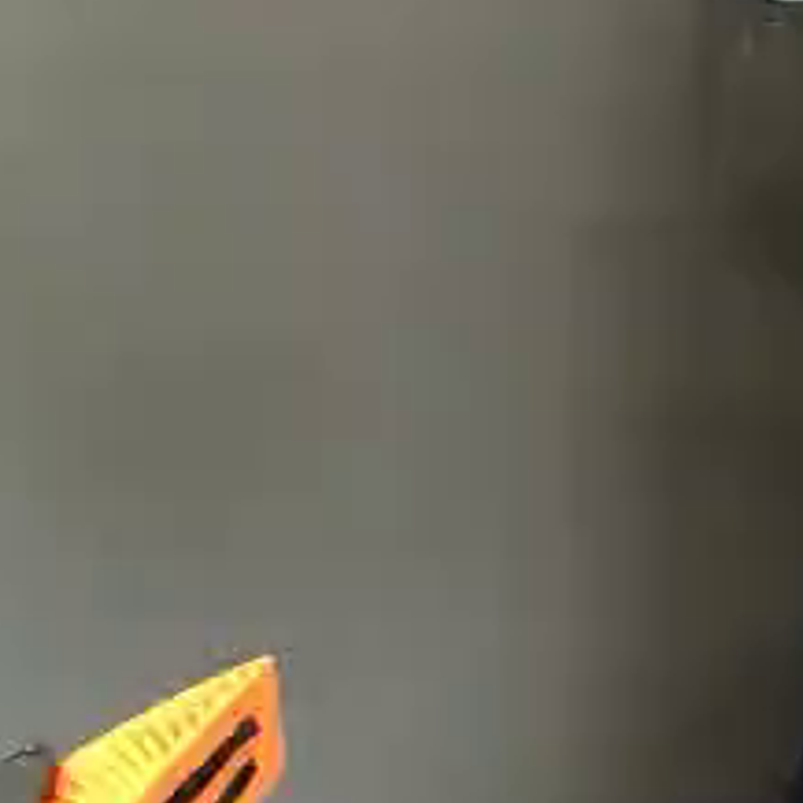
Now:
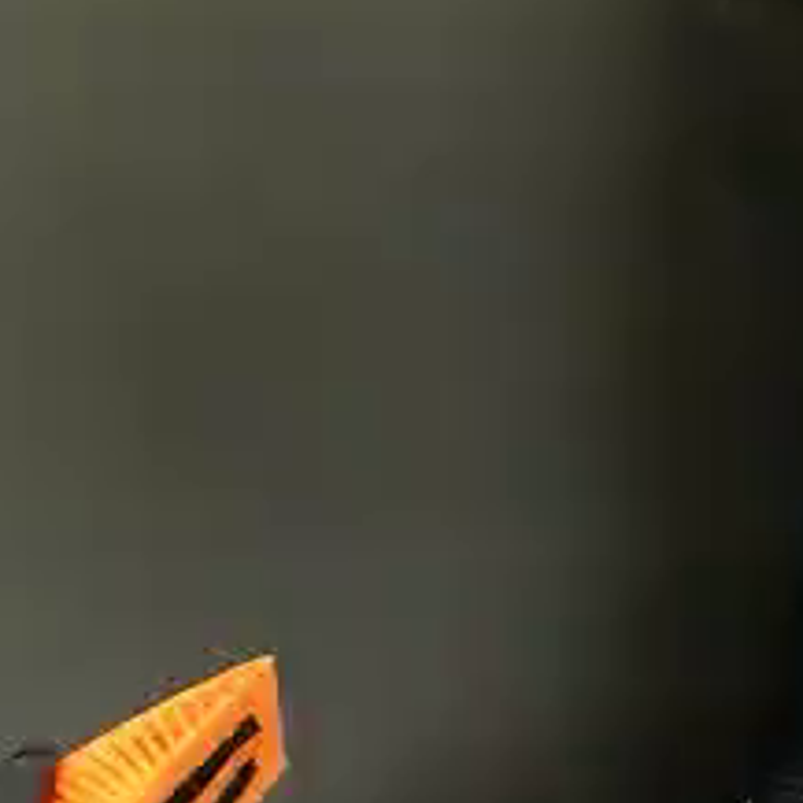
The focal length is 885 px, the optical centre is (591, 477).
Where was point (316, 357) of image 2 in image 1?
[269, 454]
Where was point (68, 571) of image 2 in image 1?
out of view
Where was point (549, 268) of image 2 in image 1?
[543, 348]
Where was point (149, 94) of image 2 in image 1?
[55, 161]
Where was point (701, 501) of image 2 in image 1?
[714, 592]
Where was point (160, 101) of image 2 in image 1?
[69, 169]
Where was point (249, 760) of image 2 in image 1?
on the gripper
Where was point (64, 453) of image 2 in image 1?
out of view
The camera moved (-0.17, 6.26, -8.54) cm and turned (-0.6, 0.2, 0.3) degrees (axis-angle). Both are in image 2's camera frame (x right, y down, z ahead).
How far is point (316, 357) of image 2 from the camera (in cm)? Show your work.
In image 1: (269, 454)
Lens distortion: small
Without the rotation = (269, 454) rotated by (0.6, -0.2, -0.3) degrees = (265, 446)
Shift in y = 446 − 357 = 89 px
Pixels from centre = 446 − 477 = -31 px
Depth = (focal length × move down − pixels from centre × move ahead) / shift = (885 × 6.26 − (-31) × (-8.54)) / 89 = (5540.1 − 264.74) / 89 = 5275.36 / 89 = 59.3 cm
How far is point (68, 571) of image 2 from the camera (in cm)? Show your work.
In image 1: out of view, so can't triangulate
Depth by eye ≈ 60.9 cm
